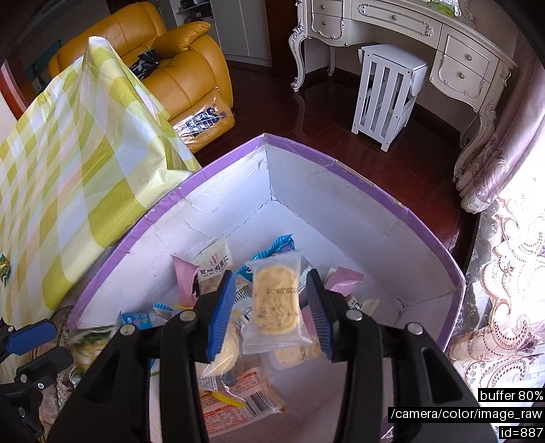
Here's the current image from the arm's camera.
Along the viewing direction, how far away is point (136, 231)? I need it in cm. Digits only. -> 16
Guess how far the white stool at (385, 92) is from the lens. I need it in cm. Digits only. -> 68
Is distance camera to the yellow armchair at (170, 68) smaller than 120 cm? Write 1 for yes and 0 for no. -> 1
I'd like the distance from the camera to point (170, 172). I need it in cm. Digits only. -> 16
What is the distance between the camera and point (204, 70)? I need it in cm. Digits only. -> 74
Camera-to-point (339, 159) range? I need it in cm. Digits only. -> 92
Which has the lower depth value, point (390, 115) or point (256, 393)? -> point (256, 393)
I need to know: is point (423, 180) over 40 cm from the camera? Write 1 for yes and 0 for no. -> 1
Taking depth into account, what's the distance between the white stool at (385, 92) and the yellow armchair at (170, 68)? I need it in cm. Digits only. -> 96
